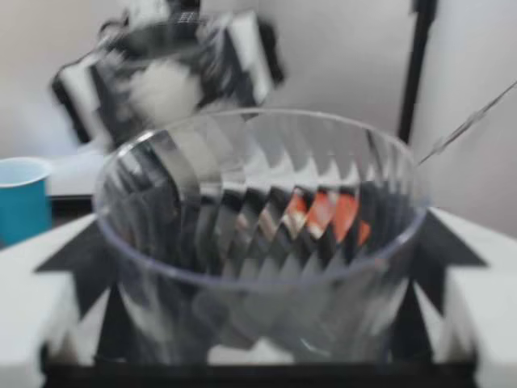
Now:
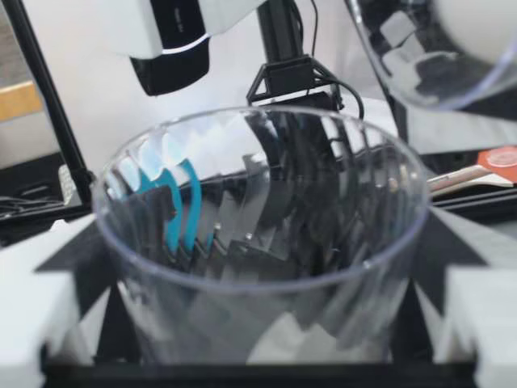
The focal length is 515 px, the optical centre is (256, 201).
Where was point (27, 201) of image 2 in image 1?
out of view
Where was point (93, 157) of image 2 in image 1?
out of view
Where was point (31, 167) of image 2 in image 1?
out of view
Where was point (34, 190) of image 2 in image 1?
out of view
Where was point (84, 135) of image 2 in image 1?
out of view
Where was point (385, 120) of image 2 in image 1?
hidden
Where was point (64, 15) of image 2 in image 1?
out of view
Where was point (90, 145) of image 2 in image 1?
out of view
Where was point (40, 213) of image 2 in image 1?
out of view
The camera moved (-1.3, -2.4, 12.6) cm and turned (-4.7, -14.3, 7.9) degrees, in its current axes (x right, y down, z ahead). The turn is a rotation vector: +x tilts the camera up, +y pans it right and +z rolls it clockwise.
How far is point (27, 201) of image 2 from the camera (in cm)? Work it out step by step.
In image 1: out of view, so can't triangulate
Depth by eye ≈ 79.9 cm
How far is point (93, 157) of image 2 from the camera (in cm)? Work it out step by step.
In image 1: out of view, so can't triangulate
Depth by eye ≈ 85.4 cm
